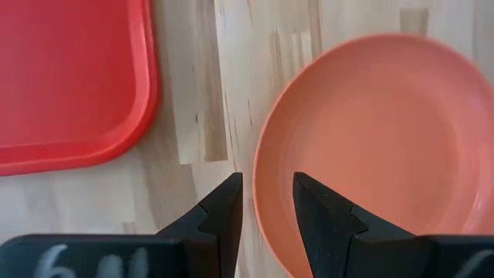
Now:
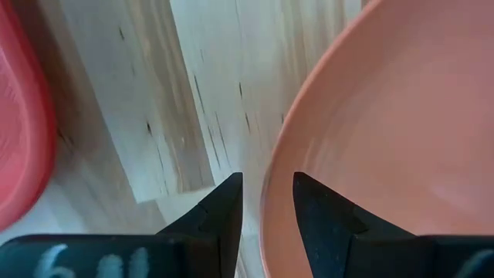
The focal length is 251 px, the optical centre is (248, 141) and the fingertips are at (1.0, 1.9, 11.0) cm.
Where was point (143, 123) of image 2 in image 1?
[193, 115]
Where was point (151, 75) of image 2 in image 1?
[203, 90]
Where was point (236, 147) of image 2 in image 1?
[243, 135]
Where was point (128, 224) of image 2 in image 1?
[171, 178]
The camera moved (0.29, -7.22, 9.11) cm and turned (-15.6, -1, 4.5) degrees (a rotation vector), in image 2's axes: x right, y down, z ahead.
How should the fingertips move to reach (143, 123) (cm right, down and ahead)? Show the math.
Same point in image 1: (193, 115)
Lens distortion: small
Corrected for the turn = (193, 115) rotated by (15.6, 1, -4.5) degrees = (189, 47)
Disparity in y = 47 - 123 = -76 px
Pixels from centre = 47 - 141 = -94 px
Depth = (focal length × move down - pixels from centre × move ahead) / disparity = (251 × (-7.22) - (-94) × 9.11) / (-76) = (-1812.22 - (-856.34)) / (-76) = -955.88 / (-76) = 12.6 cm
Right of the camera = (x - centre x) × depth / focal length = (143 - 248) × 12.6 / 251 = -5.3 cm
Down from the camera = (y - centre y) × depth / focal length = (123 - 141) × 12.6 / 251 = -0.9 cm
Offset = (right, down, depth) - fingertips = (-5.3, -0.9, 12.6) - (1.0, 1.9, 11.0) = (-6.3, -2.8, 1.6) cm
Between the fingers? no
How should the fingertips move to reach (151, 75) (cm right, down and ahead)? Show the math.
Same point in image 1: (203, 90)
Lens distortion: small
Corrected for the turn = (203, 90) rotated by (15.6, 1, -4.5) degrees = (196, 17)
Disparity in y = 17 - 75 = -58 px
Pixels from centre = 17 - 141 = -124 px
Depth = (focal length × move down - pixels from centre × move ahead) / disparity = (251 × (-7.22) - (-124) × 9.11) / (-58) = (-1812.22 - (-1129.64)) / (-58) = -682.58 / (-58) = 11.8 cm
Right of the camera = (x - centre x) × depth / focal length = (151 - 248) × 11.8 / 251 = -4.6 cm
Down from the camera = (y - centre y) × depth / focal length = (75 - 141) × 11.8 / 251 = -3.1 cm
Offset = (right, down, depth) - fingertips = (-4.6, -3.1, 11.8) - (1.0, 1.9, 11.0) = (-5.6, -5.0, 0.8) cm
Between the fingers? no
